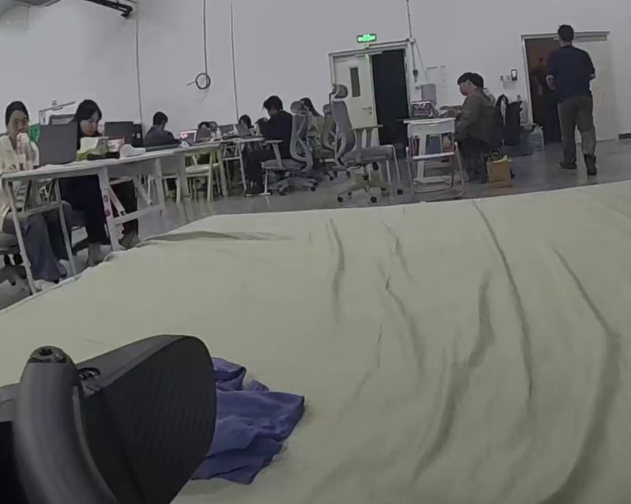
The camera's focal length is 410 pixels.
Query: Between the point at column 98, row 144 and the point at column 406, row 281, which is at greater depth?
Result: Farther: the point at column 98, row 144
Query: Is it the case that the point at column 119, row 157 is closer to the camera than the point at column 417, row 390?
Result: nope
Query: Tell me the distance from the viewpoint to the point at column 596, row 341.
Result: 0.4 meters from the camera.
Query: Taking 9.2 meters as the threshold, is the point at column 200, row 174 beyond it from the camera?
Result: nope
